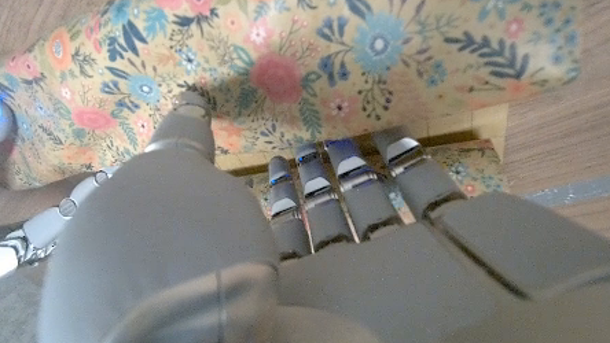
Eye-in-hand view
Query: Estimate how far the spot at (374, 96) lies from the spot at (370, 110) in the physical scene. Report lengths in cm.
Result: 0.5 cm.
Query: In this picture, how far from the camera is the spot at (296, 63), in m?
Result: 0.111 m.
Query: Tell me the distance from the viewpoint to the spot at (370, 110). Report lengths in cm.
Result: 11.7 cm.
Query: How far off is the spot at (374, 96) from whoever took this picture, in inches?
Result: 4.5 in.
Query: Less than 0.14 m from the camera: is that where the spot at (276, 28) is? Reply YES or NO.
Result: YES.
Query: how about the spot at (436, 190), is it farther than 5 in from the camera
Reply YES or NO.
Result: NO.
